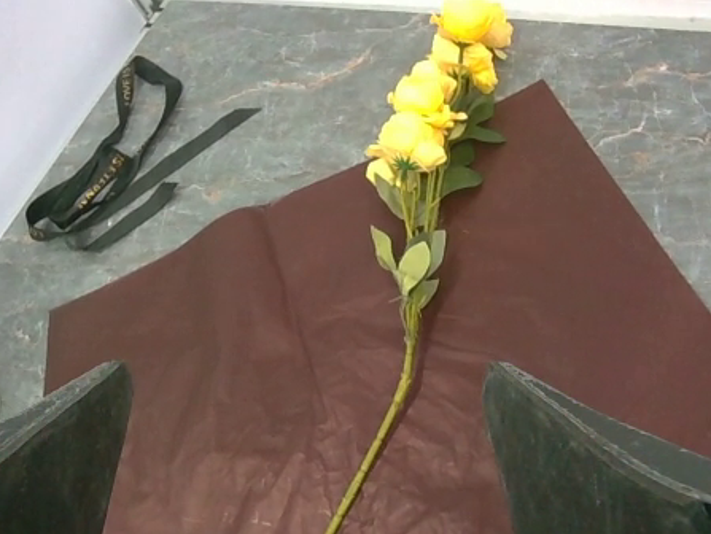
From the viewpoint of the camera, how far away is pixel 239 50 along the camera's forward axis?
2.402ft

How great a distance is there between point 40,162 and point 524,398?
0.804 metres

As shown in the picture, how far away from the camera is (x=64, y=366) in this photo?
1.892 feet

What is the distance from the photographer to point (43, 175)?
0.736 m

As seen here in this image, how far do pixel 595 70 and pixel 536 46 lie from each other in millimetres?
63

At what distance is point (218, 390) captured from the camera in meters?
0.509

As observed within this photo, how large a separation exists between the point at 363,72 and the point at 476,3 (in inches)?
5.82

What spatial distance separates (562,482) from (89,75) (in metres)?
0.876

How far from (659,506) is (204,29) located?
804mm

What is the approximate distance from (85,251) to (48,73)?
0.956 ft

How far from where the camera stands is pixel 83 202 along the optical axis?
2.197ft

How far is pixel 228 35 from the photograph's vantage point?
75.2 cm

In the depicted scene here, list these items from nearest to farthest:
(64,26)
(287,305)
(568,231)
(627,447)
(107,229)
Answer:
1. (627,447)
2. (568,231)
3. (287,305)
4. (107,229)
5. (64,26)

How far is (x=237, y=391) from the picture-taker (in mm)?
502

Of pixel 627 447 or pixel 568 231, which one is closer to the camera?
pixel 627 447

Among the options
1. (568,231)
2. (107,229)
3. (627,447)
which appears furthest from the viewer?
(107,229)

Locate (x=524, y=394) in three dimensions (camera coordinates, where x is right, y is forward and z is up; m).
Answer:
(0.033, 0.124, -0.025)

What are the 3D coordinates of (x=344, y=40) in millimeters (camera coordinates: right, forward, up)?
(-13, 680, 245)

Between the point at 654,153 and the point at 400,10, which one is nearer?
the point at 654,153

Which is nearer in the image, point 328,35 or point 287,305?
point 287,305

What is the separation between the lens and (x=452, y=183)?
0.519 metres

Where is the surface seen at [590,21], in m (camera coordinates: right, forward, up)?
(0.213, 0.586, 0.223)

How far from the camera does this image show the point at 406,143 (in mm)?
487
